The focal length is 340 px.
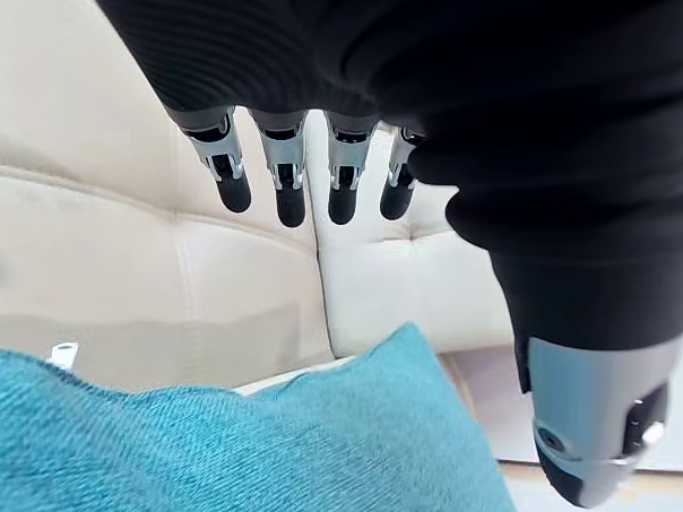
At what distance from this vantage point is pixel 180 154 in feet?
1.27

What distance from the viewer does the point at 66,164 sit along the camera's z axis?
284mm

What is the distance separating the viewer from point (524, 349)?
71 mm

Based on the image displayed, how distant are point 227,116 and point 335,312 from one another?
53.4 cm

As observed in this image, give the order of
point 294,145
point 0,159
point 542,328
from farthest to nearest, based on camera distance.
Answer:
point 0,159 → point 294,145 → point 542,328

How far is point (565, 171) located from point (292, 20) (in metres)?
0.05

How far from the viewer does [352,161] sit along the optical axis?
15.0 centimetres

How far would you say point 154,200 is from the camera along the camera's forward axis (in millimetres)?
352

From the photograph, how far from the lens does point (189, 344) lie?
352 mm

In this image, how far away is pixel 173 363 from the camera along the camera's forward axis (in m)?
0.33

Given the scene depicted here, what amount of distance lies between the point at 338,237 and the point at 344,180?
1.569ft

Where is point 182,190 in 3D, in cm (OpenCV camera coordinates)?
(-17.2, -7.1, 38.4)

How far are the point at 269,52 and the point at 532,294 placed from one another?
68 mm

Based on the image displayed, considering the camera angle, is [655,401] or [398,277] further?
[398,277]

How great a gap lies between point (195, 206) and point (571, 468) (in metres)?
0.40

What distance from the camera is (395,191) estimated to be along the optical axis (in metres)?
0.18

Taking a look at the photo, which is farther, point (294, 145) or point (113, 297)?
point (113, 297)

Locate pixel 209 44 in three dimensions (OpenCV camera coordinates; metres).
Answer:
(-0.025, -0.040, 0.068)

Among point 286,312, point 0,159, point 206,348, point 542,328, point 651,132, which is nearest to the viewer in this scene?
point 651,132

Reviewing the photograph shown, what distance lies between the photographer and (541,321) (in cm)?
6.3

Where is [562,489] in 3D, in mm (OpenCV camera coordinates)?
(53, 56, 77)

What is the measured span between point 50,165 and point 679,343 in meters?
0.36

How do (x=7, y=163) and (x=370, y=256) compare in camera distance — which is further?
(x=370, y=256)
